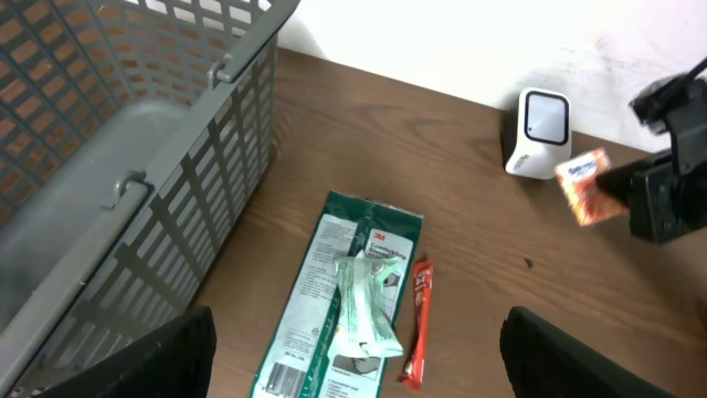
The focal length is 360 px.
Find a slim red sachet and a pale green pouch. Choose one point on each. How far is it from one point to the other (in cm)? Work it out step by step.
Slim red sachet: pixel (411, 377), depth ≈ 40.0 cm
Pale green pouch: pixel (365, 336), depth ≈ 39.0 cm
Difference across the image ≈ 7.2 cm
Depth difference = 40.0 − 39.0 = 1.0 cm
Straight-line distance = √(difference across the image² + depth difference²) = √(7.2² + 1.0²) = 7.3 cm
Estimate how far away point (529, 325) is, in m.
0.081
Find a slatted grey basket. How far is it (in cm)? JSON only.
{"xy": [138, 76], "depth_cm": 49.9}
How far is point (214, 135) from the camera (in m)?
0.276
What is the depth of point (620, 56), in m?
0.533
